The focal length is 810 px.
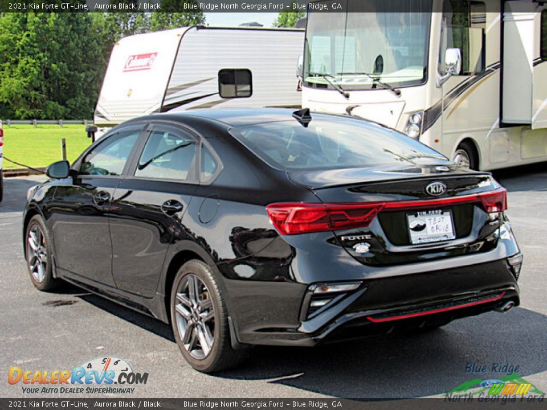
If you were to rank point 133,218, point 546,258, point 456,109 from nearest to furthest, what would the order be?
point 133,218, point 546,258, point 456,109

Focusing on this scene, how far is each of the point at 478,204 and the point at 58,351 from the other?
2.83 m

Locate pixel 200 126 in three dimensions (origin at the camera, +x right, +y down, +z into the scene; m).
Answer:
(-0.48, -0.52, 5.32)

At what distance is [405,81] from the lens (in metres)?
13.2

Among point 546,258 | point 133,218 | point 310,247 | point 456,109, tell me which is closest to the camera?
point 310,247

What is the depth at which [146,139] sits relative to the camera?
575 cm

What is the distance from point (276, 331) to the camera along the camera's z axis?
437 centimetres

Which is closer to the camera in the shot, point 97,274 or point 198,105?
point 97,274

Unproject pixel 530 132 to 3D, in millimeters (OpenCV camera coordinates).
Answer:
(4956, -1389, 15523)

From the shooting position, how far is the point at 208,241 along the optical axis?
4668mm

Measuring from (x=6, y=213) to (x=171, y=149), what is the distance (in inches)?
304

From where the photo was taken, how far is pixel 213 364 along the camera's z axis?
4680mm

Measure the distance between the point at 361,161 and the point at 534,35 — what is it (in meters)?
10.5

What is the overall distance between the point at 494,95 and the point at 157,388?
11.5 m

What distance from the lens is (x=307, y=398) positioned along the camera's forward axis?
4383 mm

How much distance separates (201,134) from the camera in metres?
5.24

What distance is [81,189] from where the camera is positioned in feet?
20.5

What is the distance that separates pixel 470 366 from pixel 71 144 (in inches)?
1199

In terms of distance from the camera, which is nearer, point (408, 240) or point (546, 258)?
point (408, 240)

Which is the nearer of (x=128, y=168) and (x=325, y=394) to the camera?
(x=325, y=394)

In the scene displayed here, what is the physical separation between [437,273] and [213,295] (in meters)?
1.27

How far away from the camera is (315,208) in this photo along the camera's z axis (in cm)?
426

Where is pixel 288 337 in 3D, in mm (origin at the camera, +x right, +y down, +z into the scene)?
(78, 715, 4332)
